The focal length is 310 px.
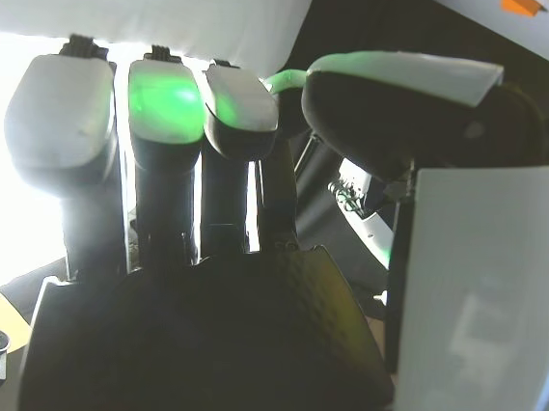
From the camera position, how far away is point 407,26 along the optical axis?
0.650 metres

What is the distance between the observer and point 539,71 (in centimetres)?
54.7

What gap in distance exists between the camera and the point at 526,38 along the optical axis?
0.493m

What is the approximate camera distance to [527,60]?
55.1 cm

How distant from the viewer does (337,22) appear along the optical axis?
665mm

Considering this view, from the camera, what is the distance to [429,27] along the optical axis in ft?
2.067
